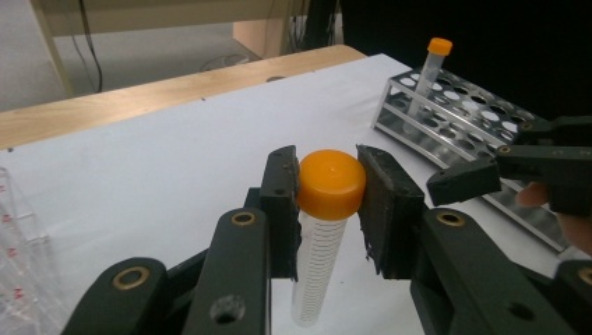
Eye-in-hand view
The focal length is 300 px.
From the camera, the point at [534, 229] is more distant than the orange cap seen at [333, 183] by 8 inches.
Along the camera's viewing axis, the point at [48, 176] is 11 inches out.
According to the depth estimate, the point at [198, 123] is 14 inches from the camera.
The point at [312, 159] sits 4 inches from the camera.
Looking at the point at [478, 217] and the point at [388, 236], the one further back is the point at [478, 217].
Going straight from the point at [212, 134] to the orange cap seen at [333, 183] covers 11 inches.
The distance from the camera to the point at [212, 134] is 14 inches.
